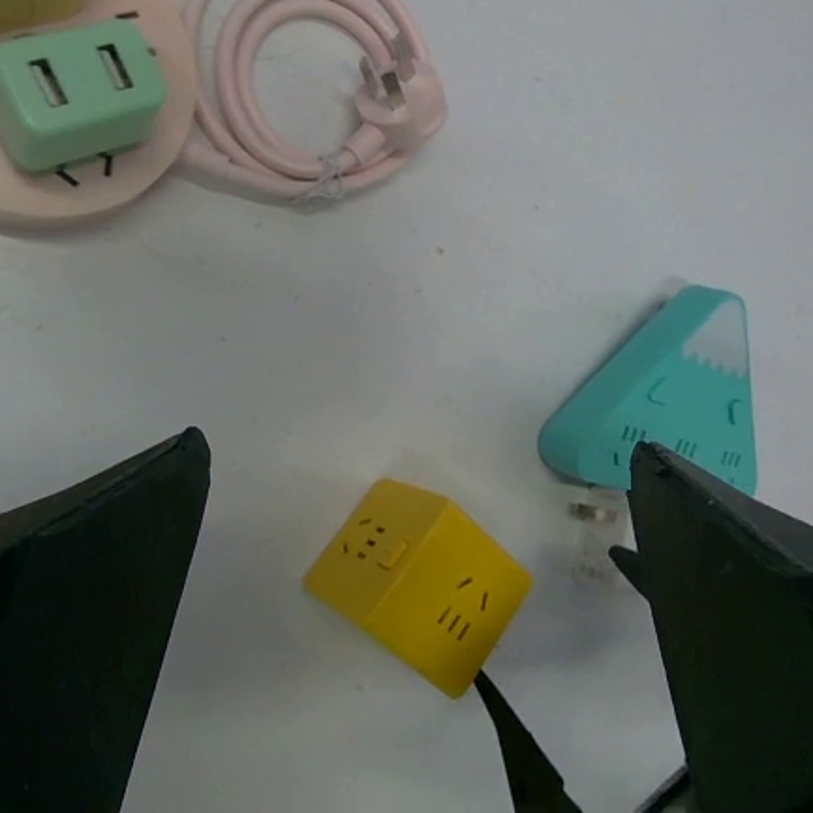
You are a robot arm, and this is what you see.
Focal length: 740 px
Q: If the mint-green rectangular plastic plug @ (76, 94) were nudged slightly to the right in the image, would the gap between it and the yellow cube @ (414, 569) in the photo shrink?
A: yes
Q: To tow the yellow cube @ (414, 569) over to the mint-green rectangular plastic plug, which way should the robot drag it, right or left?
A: left
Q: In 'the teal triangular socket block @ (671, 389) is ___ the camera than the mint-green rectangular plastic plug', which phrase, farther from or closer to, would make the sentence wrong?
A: closer to
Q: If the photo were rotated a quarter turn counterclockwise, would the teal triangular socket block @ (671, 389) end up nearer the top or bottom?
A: top
